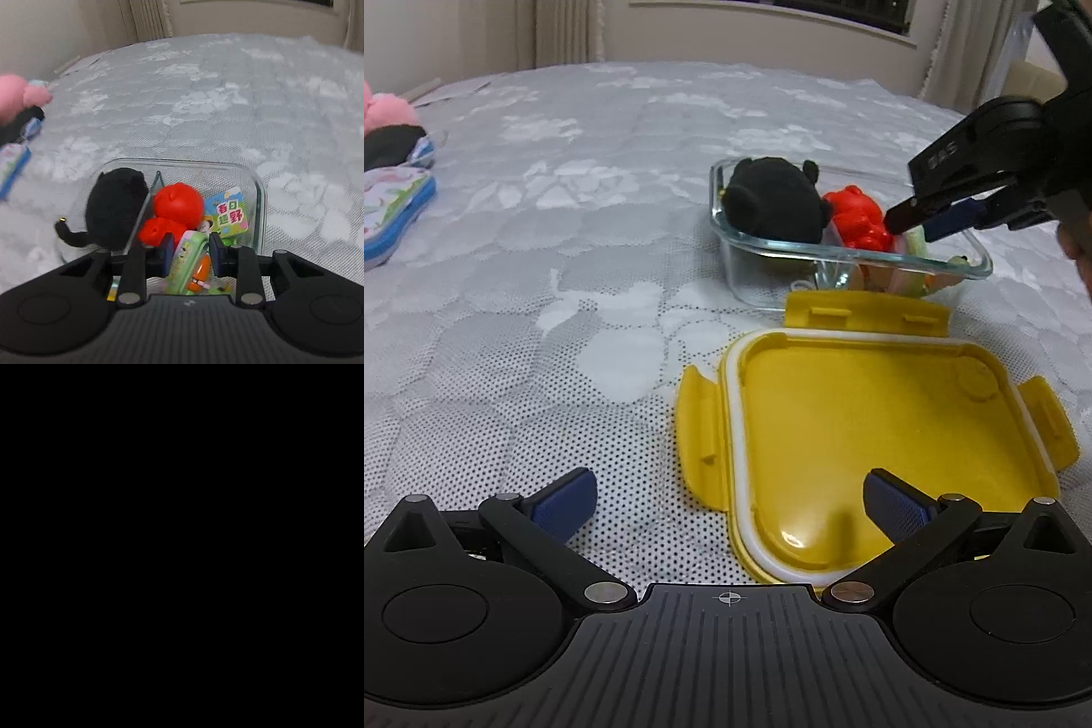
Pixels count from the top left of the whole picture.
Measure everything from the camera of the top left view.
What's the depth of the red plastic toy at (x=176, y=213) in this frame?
18.6 centimeters or so.
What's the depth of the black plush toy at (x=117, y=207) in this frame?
18.7 centimeters or so.
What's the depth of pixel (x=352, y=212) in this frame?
18.9 centimeters or so.
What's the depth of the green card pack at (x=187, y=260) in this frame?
13.6 centimeters or so.
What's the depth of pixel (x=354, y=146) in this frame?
25.5 centimeters or so.
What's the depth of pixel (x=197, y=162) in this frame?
28.4 centimeters or so.
